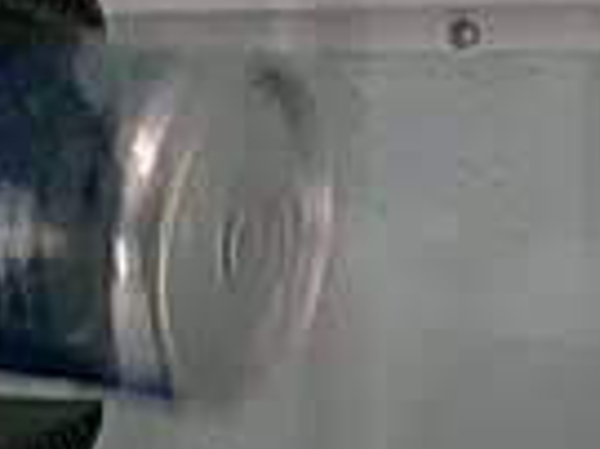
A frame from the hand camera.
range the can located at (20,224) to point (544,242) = 0.179 metres
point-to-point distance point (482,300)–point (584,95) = 0.068 metres
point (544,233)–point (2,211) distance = 0.179 metres
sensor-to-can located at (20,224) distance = 0.136 metres
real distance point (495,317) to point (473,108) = 0.063 metres
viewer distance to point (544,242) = 0.277 metres
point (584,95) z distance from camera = 0.266 metres
